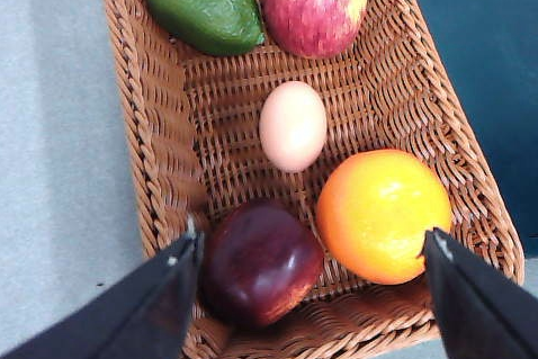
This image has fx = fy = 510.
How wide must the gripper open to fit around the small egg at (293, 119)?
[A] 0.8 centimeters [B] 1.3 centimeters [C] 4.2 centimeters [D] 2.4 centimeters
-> [C]
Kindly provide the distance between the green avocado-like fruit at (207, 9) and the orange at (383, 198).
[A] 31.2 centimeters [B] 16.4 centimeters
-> [B]
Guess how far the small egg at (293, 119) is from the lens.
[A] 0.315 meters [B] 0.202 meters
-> [A]
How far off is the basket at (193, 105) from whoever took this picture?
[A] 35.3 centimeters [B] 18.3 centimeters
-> [A]
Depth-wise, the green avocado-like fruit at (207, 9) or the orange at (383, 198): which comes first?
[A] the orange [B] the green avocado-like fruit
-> [A]
